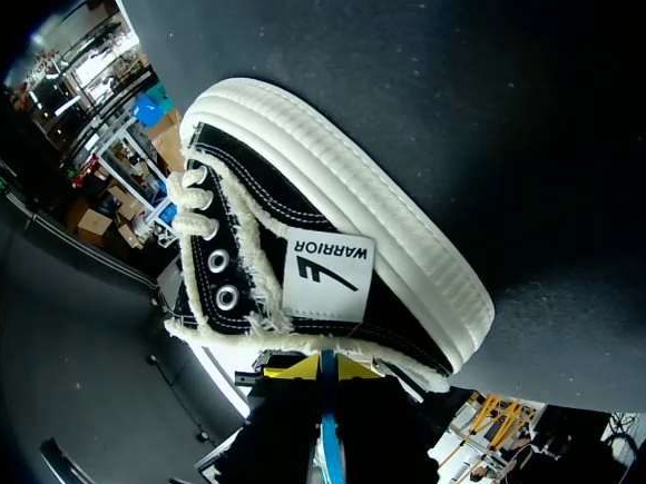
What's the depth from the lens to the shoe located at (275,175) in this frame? 3.8 in.
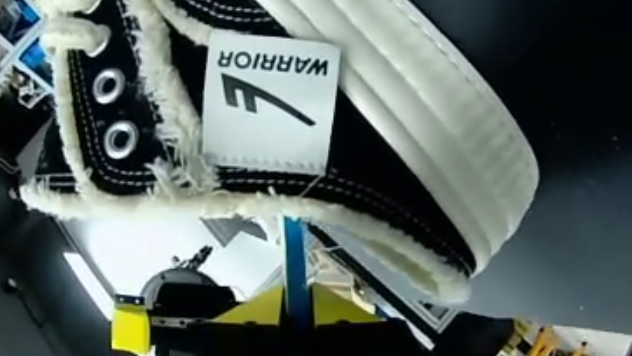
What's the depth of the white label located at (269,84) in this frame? 3.7 in.
